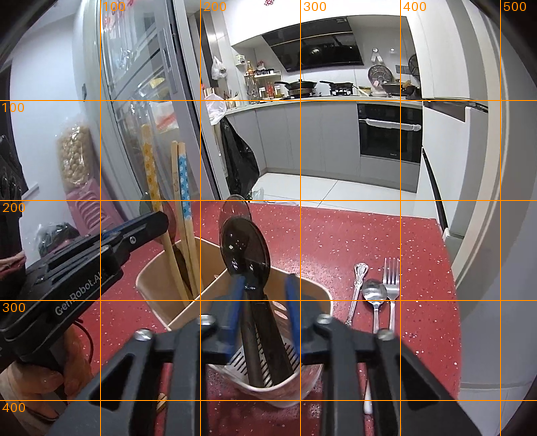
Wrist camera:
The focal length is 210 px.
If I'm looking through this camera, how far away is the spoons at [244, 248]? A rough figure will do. 0.14 m.
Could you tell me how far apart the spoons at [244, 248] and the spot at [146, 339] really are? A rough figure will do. 0.09 m.
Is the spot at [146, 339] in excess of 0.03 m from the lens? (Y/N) Y.
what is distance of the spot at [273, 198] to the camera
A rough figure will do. 1.74 m.
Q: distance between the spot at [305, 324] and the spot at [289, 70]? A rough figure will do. 2.48 m.
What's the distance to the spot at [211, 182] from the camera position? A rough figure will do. 0.57 m.
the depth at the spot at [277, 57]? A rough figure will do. 1.73 m.
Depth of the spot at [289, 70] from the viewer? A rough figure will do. 1.76 m.
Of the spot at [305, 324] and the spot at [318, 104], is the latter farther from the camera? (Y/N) Y.
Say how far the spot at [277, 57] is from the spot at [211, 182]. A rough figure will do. 2.17 m.
